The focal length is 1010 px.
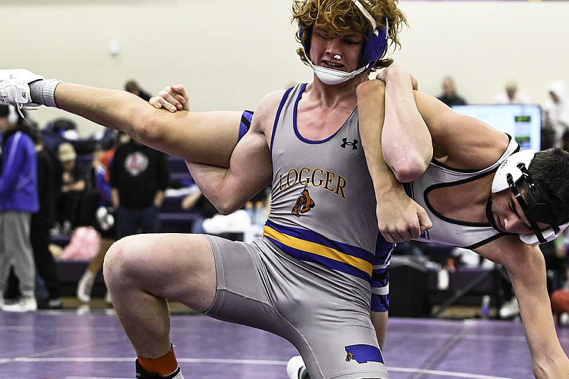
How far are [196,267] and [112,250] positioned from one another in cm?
24

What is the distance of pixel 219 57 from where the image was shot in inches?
575

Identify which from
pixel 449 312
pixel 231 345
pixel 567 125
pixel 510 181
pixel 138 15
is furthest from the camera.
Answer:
pixel 138 15

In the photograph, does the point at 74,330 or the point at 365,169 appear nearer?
the point at 365,169

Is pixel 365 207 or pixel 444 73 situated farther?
pixel 444 73

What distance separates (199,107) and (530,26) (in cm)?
478

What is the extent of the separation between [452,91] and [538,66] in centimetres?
146

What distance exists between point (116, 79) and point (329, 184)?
12.3 meters

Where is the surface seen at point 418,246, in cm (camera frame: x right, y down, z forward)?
(133, 56, 997)

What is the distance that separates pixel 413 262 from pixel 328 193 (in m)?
6.01

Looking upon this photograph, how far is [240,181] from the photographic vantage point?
305cm

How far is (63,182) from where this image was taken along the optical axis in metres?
11.5

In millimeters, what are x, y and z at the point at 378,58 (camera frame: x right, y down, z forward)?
(274, -378, 2920)

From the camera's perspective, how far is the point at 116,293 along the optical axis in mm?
2814

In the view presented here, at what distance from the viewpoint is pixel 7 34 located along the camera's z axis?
15.2m

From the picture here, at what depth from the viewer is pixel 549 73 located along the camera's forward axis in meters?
13.6

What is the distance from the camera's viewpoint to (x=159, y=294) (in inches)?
111

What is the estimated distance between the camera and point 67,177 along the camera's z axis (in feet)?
37.7

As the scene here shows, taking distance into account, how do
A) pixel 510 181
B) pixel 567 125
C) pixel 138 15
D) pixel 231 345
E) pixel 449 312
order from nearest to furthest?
pixel 510 181 → pixel 231 345 → pixel 449 312 → pixel 567 125 → pixel 138 15

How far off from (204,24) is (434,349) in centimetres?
950

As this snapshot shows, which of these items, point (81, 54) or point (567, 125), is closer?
point (567, 125)

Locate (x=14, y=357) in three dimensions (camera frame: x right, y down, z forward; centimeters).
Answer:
(-137, 85, 514)

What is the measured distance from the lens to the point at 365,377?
8.90 feet
